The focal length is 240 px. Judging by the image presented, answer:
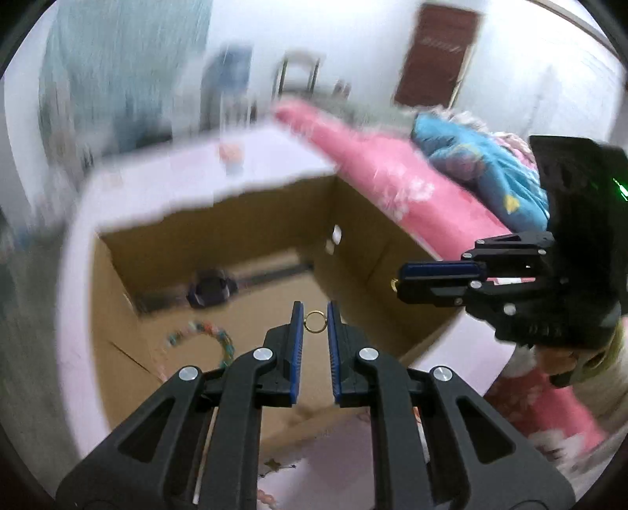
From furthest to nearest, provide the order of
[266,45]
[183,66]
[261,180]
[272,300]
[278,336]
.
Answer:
1. [266,45]
2. [183,66]
3. [261,180]
4. [272,300]
5. [278,336]

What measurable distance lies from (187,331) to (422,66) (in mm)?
3167

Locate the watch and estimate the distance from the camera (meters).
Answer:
(210, 290), 0.253 meters

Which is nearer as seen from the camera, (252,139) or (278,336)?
(278,336)

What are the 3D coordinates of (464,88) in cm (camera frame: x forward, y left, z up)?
(175.7, -158.3, 171.9)

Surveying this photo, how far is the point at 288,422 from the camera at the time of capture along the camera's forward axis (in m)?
0.18

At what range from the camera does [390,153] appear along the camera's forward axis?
0.60m

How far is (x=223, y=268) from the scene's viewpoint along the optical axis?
0.931 ft

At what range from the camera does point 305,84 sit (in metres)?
1.81

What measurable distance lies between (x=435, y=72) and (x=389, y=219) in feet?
9.45

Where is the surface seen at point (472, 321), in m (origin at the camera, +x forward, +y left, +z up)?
(0.292, -0.233, -0.106)

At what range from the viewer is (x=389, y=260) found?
26.6 cm

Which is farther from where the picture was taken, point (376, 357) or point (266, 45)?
point (266, 45)

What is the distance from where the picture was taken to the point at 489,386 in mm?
225

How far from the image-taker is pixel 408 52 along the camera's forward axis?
6.629 ft

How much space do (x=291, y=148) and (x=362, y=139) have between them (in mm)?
210

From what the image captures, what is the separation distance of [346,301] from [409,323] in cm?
8.2

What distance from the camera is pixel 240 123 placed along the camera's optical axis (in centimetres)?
158.2

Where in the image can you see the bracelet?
[204,337]

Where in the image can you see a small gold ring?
[314,323]
